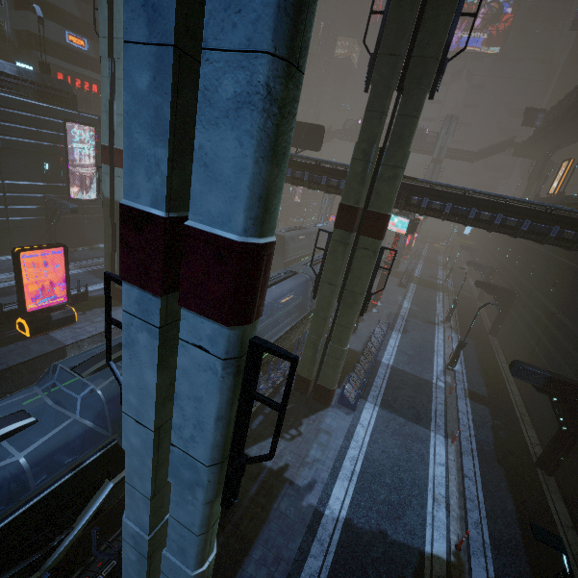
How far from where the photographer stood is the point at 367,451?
14037 mm

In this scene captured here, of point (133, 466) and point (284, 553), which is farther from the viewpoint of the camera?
point (284, 553)

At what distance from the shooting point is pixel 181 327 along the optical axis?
4250 mm

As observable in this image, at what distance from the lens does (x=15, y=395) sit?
13.5 meters

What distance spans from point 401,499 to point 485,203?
15.5 metres

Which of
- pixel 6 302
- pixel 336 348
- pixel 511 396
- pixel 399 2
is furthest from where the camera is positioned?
pixel 511 396

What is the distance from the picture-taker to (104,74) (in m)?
17.5

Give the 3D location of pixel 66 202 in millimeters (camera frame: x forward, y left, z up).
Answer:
(25636, 18357, 7135)

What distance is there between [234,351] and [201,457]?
2016 millimetres

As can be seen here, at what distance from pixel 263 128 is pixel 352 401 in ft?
52.4

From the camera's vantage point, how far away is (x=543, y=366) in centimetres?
1941

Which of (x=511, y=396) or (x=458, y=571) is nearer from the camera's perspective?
(x=458, y=571)

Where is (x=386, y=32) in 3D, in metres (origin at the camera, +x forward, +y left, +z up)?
(11.17, -3.49, 9.21)

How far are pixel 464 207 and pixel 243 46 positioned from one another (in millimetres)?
19092

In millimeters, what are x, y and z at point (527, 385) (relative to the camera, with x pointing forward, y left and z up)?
(21073, -16473, -6654)

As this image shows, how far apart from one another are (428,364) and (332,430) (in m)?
11.4

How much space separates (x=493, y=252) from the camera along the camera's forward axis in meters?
46.0

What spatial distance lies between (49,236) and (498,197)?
116 ft

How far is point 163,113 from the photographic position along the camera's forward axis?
352 centimetres

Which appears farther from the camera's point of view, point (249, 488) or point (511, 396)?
point (511, 396)

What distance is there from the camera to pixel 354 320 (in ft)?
47.7

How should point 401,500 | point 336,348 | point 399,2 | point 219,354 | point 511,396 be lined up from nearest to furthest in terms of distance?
point 219,354, point 399,2, point 401,500, point 336,348, point 511,396

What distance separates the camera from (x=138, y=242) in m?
4.16
